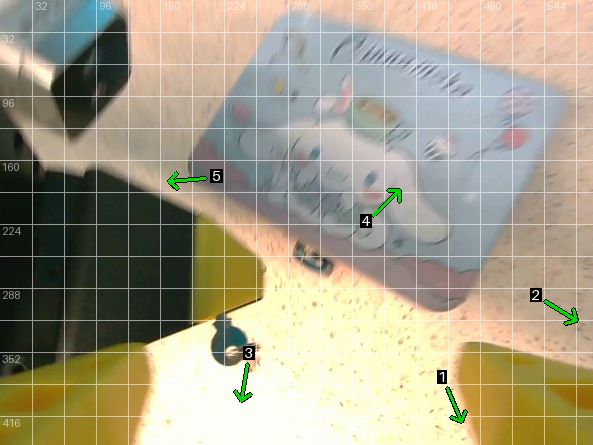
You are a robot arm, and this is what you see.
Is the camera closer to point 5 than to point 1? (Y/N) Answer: N.
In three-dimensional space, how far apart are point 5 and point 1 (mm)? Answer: About 282 mm.
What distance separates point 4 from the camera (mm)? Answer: About 187 mm.
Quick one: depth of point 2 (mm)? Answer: About 218 mm.
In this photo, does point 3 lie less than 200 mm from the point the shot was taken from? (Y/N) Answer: N.
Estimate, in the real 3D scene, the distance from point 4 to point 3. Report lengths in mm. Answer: About 181 mm.
